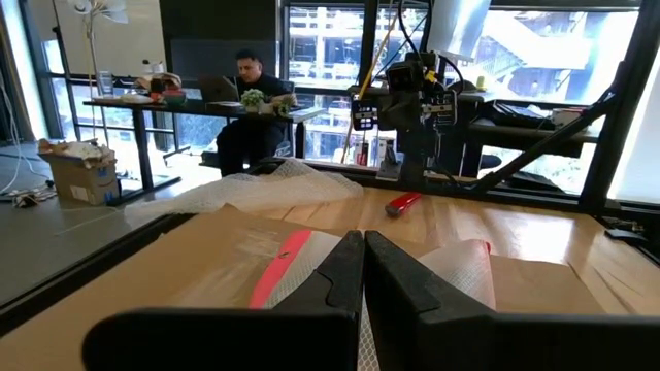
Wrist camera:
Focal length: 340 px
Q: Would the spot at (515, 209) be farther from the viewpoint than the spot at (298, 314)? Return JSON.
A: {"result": true}
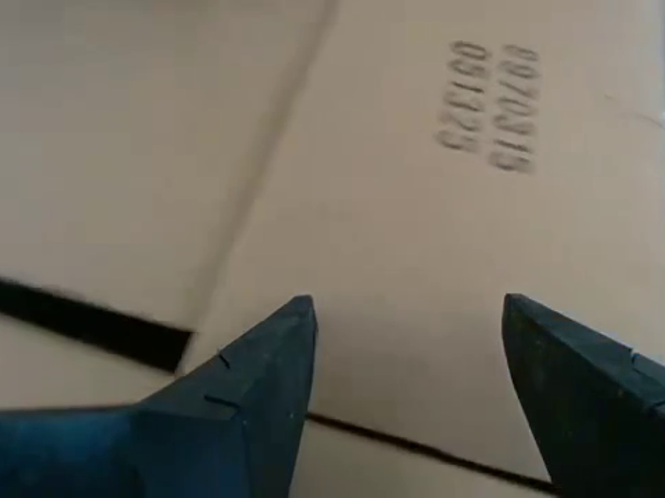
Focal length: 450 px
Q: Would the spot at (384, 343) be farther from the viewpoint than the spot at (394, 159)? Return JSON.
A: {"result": false}
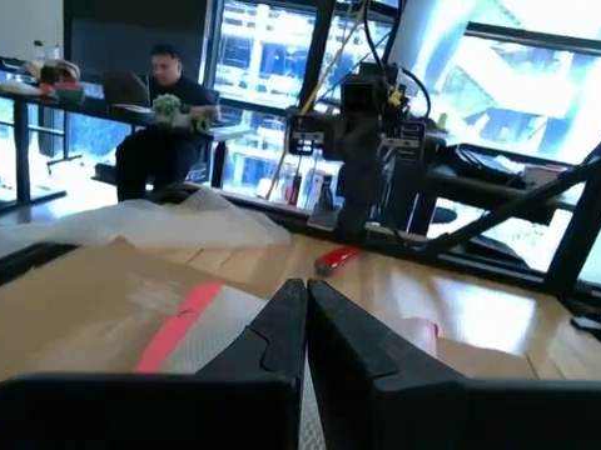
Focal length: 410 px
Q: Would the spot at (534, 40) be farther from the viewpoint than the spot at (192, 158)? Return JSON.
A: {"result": true}
